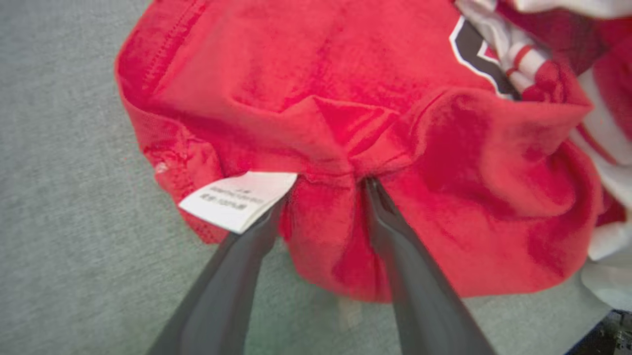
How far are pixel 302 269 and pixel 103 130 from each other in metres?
0.102

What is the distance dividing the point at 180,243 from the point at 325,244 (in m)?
0.056

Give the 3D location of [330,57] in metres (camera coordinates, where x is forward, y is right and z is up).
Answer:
(0.106, 0.007, 0.049)

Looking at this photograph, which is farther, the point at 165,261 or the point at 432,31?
the point at 432,31

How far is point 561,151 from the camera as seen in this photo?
10.8cm

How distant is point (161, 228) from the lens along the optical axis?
9.4 cm

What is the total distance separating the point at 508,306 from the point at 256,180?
0.416 feet

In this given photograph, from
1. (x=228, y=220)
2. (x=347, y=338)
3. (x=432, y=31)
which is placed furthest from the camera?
(x=432, y=31)

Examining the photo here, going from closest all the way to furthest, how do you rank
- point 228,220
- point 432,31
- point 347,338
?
point 228,220 → point 347,338 → point 432,31

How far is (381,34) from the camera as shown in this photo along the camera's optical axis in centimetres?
11.0

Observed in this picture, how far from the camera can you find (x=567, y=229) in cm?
10.0

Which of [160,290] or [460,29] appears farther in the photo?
[460,29]

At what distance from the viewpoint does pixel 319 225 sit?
9.2 cm

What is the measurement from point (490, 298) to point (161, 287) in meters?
0.139

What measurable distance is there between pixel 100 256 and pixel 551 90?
0.658 ft

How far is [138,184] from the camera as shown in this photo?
9.6 centimetres

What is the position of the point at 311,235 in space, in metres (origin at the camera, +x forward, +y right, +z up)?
(0.092, -0.001, -0.025)

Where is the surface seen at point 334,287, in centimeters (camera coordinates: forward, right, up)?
(9.4, 0.8, -4.6)

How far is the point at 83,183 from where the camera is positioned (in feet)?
0.310

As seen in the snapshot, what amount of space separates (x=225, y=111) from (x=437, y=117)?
7.8 cm

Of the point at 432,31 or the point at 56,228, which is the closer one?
the point at 56,228

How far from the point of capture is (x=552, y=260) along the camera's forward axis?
0.328 feet

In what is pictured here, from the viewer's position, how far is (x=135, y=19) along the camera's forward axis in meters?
0.116
